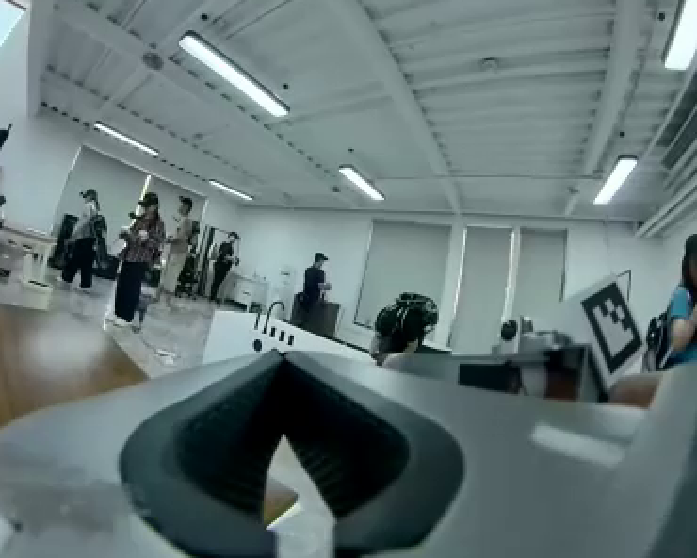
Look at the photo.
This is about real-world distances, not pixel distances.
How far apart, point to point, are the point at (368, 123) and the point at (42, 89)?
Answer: approx. 4.99 m
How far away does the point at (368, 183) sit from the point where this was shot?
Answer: approx. 3.73 m
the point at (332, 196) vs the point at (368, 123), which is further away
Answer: the point at (332, 196)
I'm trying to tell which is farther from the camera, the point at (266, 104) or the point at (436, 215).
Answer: the point at (436, 215)
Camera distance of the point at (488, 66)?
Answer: approx. 1.73 m
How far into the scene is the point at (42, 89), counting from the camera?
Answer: approx. 2.05 m
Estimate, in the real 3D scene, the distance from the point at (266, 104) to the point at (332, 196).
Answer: approx. 2.57 m
